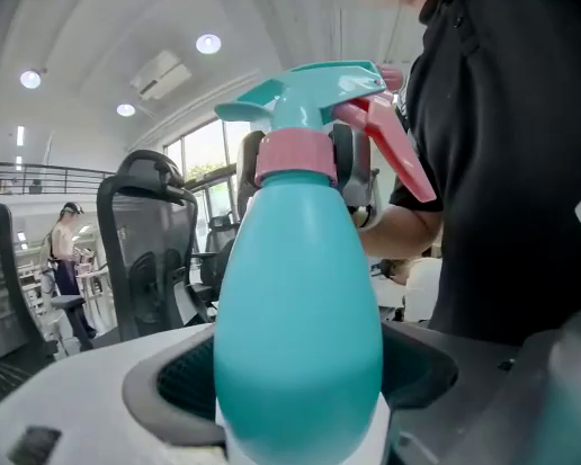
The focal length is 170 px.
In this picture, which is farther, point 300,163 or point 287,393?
point 300,163

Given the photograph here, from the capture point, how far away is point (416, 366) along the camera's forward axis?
5.5cm

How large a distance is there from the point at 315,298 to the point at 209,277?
1.30 m

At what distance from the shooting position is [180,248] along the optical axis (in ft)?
2.29

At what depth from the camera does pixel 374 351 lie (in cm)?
6.8

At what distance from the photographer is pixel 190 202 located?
721 mm

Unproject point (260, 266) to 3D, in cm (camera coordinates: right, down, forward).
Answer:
(-1.4, 1.6, 7.7)

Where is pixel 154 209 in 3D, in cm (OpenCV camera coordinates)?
(-48.5, -8.5, 51.9)

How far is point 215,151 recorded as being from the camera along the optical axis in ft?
15.09

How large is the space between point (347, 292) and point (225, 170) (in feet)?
16.96

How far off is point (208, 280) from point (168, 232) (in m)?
0.69

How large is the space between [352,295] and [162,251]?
2.439 feet

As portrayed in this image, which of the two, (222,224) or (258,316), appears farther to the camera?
(222,224)

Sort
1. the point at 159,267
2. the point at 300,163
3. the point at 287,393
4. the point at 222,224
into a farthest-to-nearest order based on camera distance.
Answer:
the point at 222,224, the point at 159,267, the point at 300,163, the point at 287,393

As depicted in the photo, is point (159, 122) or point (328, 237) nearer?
point (328, 237)

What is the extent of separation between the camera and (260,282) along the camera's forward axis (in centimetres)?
7.5

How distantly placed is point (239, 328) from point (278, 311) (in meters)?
0.02

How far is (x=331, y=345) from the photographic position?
0.06 meters

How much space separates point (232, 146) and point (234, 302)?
5258mm

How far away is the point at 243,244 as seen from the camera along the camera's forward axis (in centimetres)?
8.7

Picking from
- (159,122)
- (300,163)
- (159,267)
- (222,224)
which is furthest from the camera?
(159,122)

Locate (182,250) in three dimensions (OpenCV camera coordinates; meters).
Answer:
(-0.501, 0.080, 0.717)

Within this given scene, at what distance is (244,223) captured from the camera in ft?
0.31
